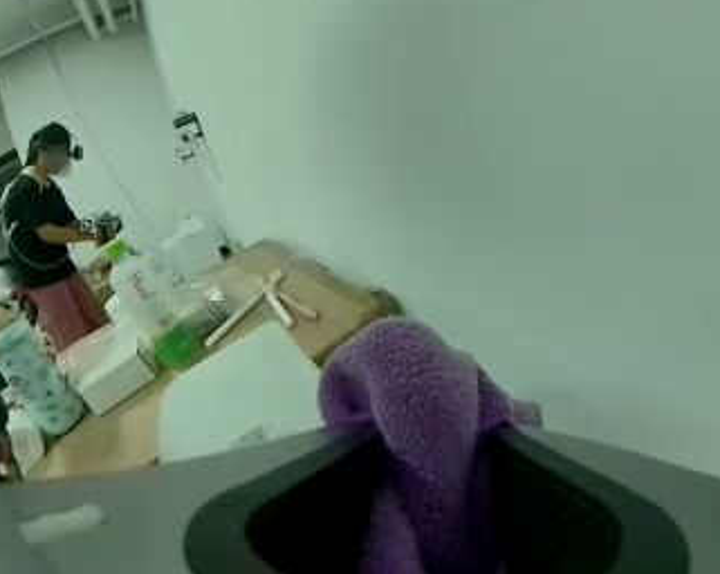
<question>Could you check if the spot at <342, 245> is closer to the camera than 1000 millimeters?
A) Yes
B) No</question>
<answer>A) Yes</answer>
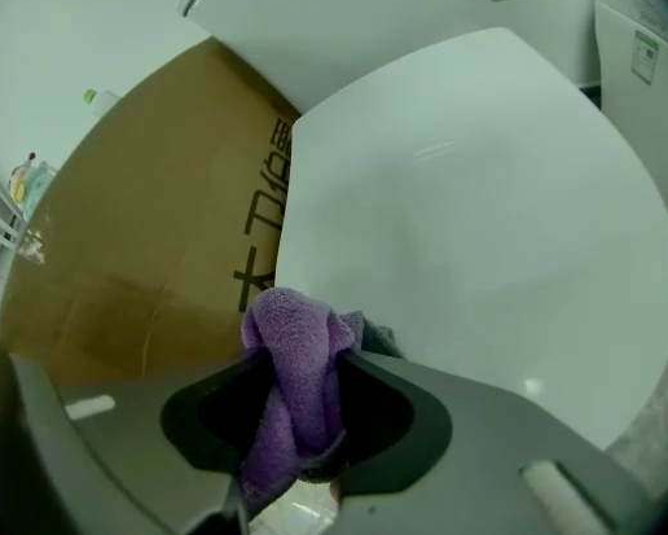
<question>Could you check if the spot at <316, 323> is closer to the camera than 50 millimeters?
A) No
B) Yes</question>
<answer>A) No</answer>
